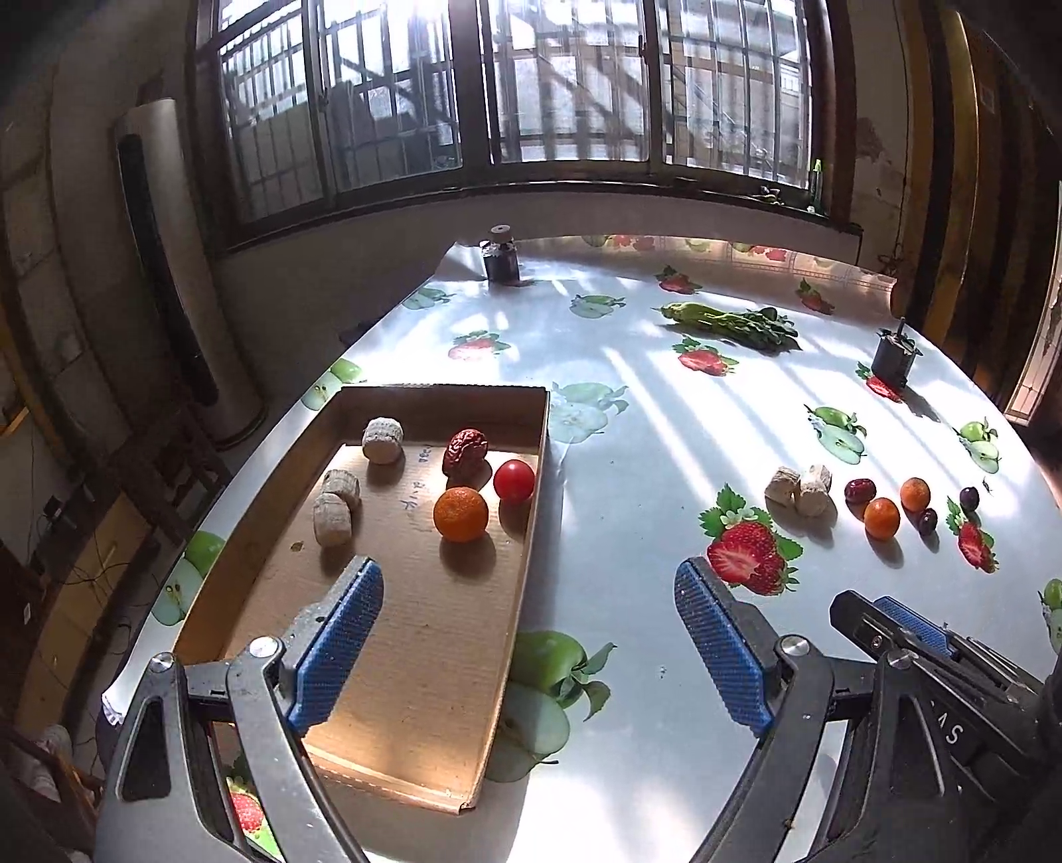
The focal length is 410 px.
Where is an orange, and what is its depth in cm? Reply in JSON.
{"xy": [462, 516], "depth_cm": 25.0}
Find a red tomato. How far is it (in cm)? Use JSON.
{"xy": [514, 480], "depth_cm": 27.7}
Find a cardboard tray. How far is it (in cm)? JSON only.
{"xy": [407, 732], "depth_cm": 17.0}
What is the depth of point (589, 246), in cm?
67.5
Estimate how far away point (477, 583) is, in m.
0.242
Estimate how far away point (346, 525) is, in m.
0.260
